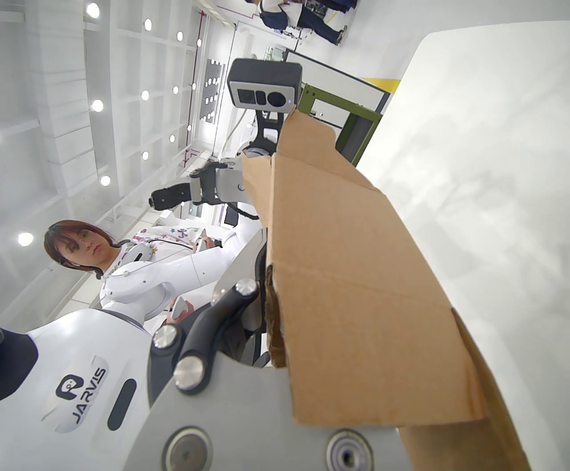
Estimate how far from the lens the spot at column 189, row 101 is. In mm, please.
It's about 6272 mm away.

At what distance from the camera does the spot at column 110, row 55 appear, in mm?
That's 3675 mm.

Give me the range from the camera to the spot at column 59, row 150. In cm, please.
Around 363.8 cm.

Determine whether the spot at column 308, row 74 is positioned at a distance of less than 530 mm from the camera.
no

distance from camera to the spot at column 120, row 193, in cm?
Close to 512.6 cm.

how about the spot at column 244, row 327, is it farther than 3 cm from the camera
yes

